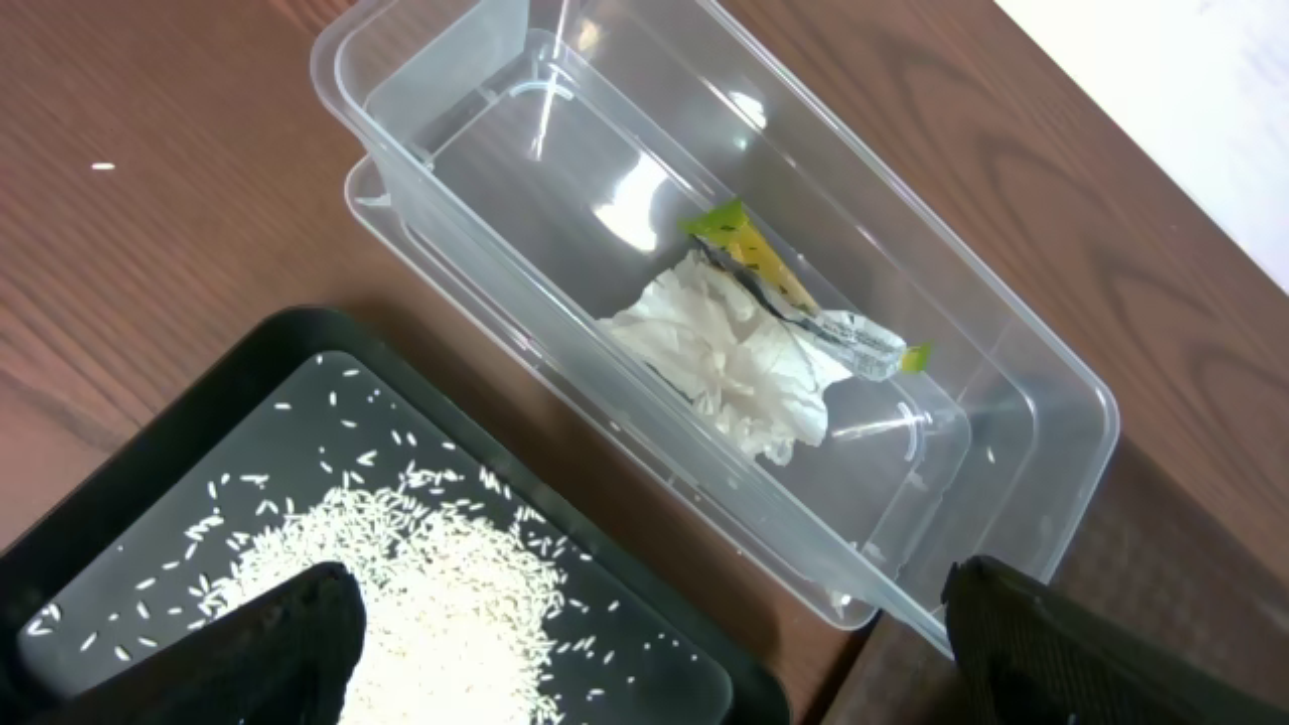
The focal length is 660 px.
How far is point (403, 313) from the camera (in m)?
0.301
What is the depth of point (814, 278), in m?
0.347
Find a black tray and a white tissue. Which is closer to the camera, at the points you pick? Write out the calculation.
Black tray: at (105, 540), depth ≈ 25.0 cm
White tissue: at (750, 369), depth ≈ 29.7 cm
Comparison: 25.0 < 29.7
Answer: black tray
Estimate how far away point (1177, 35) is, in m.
0.395
